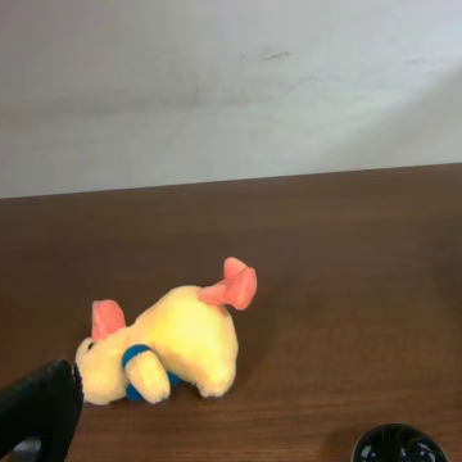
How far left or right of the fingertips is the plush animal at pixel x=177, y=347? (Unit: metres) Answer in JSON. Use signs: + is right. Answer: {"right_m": -0.070}
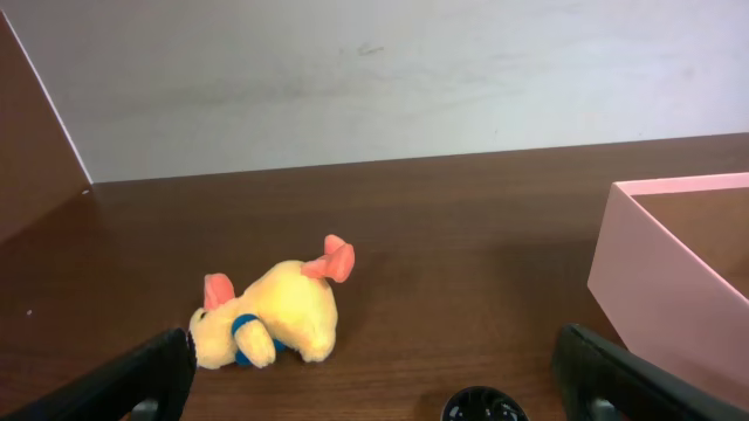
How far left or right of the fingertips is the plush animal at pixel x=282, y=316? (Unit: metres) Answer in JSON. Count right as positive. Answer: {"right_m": -0.069}
